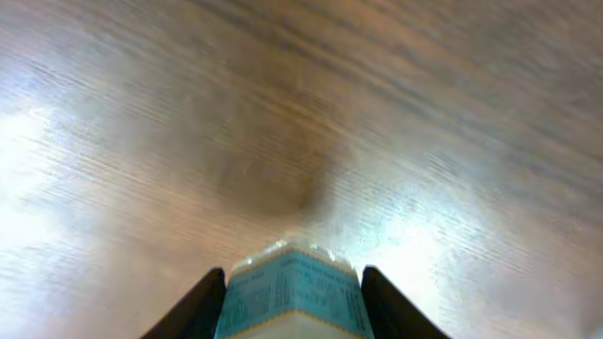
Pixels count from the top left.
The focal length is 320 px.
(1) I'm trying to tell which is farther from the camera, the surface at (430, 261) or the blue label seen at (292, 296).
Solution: The surface at (430, 261).
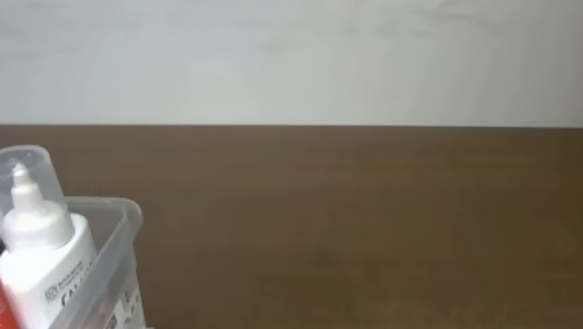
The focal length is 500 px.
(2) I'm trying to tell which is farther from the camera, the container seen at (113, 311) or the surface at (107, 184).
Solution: The surface at (107, 184).
